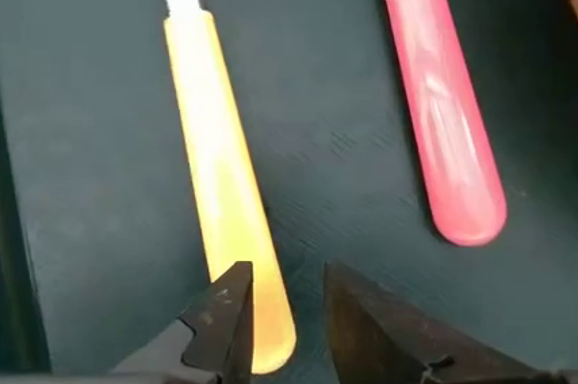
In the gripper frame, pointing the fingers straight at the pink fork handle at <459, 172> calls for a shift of 5 cm to the right and 2 cm up.
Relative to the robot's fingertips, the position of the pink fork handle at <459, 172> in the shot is higher.
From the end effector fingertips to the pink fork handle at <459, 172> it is 6 cm.
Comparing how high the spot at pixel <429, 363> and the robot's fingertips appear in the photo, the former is lower.
